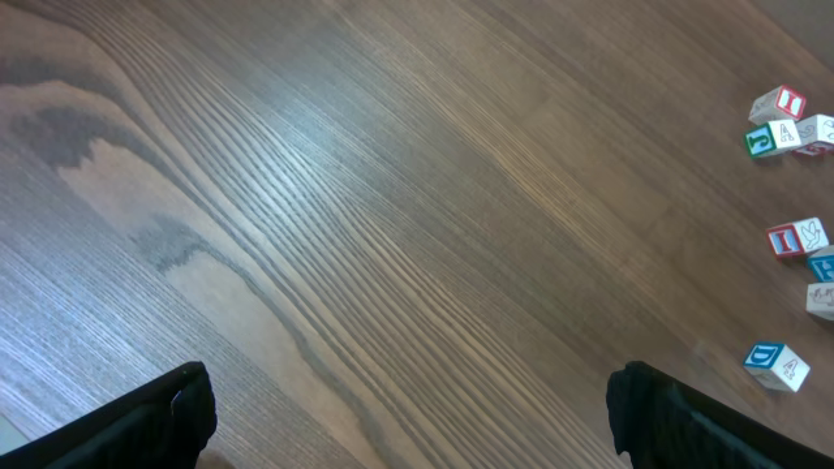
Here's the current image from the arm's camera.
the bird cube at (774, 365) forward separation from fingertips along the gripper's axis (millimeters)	211
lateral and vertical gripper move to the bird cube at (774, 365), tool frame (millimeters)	315 right / 193 down
